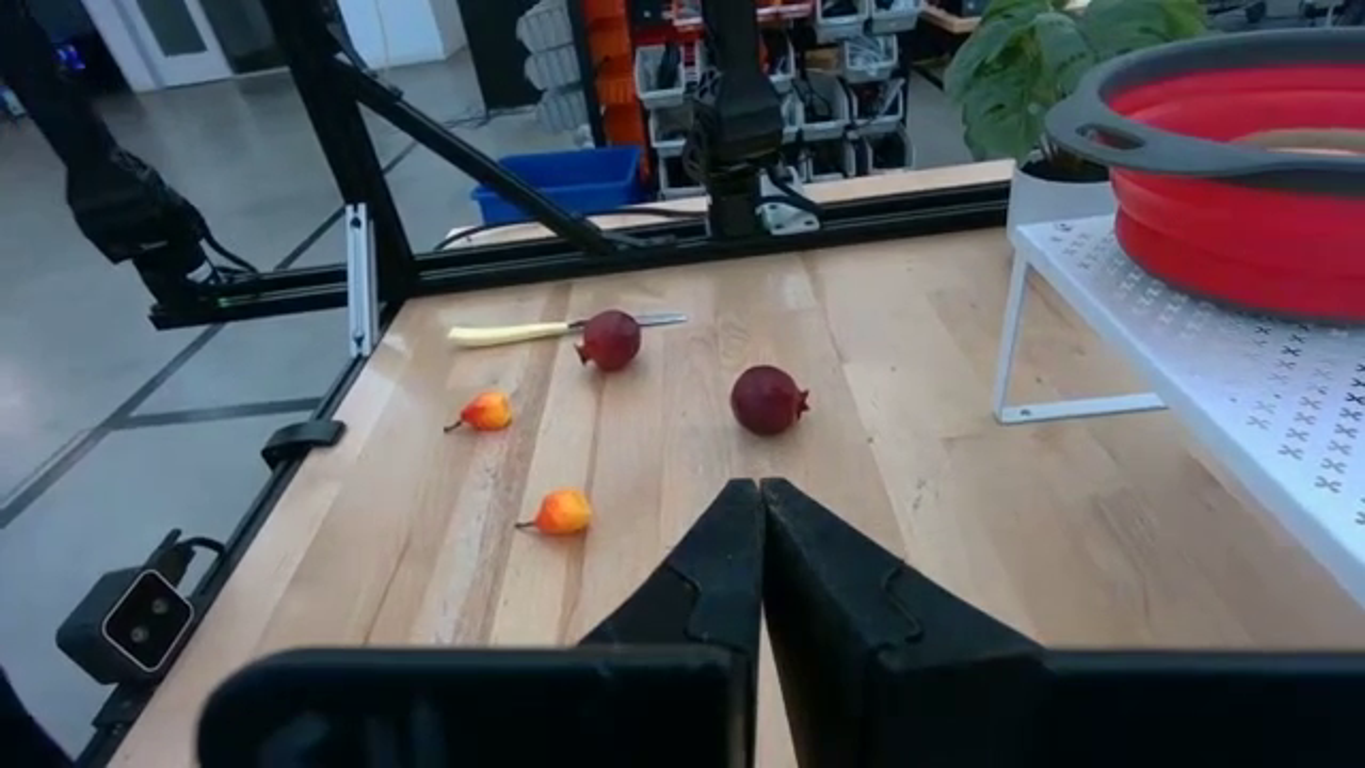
For it to be horizontally centred in the picture, the white perforated stand at pixel 1259,376 would have to travel to the left.
Camera depth of the fruit at pixel 771,406 relative to the white perforated stand at pixel 1259,376: farther.
The side of the image the fruit at pixel 771,406 must move toward to reach the white perforated stand at pixel 1259,376 is the right.
